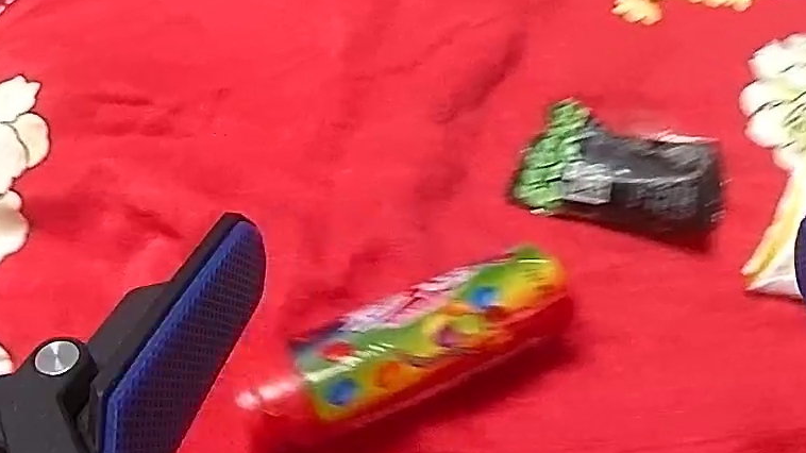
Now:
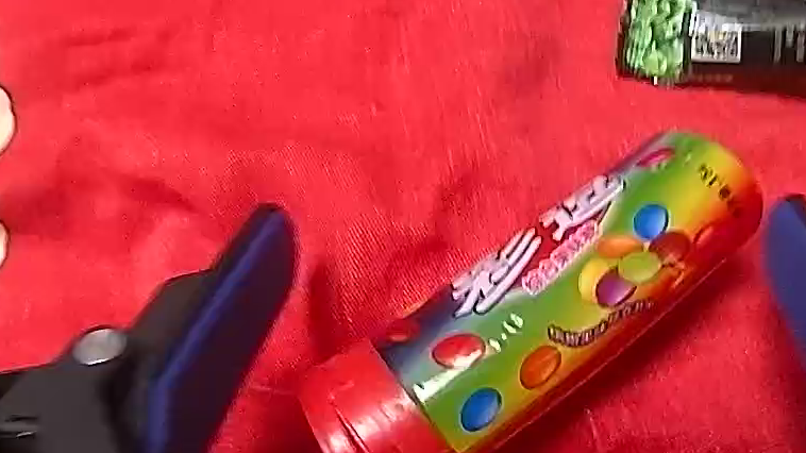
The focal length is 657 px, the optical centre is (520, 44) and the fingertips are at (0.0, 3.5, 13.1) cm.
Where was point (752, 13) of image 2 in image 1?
[621, 168]
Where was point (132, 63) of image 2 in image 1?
[147, 124]
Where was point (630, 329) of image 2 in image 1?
[460, 365]
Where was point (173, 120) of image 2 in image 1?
[173, 172]
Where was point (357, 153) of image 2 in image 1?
[301, 221]
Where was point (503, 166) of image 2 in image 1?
[401, 248]
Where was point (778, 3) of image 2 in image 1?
[643, 164]
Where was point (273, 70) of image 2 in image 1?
[253, 152]
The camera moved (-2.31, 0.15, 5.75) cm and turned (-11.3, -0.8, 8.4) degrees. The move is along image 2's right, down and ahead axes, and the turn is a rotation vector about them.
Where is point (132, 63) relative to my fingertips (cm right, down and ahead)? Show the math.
Match in image 1: (147, 124)
Lens distortion: too large to triangulate
Depth ≈ 16.1 cm
Right of the camera ≈ -10.9 cm
Down from the camera ≈ 0.5 cm
From the fingertips = (right, down, depth) − fingertips = (-10.9, 0.5, 16.1) − (0.0, 3.5, 13.1) = (-10.9, -3.0, 3.0) cm
Between the fingers? no
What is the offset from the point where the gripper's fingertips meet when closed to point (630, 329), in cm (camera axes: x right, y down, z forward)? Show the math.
Match in image 1: (460, 365)
Lens distortion: too large to triangulate
Depth ≈ 10.4 cm
Right of the camera ≈ 1.9 cm
Down from the camera ≈ 4.9 cm
From the fingertips = (right, down, depth) − fingertips = (1.9, 4.9, 10.4) − (0.0, 3.5, 13.1) = (1.9, 1.4, -2.7) cm
Between the fingers? maybe
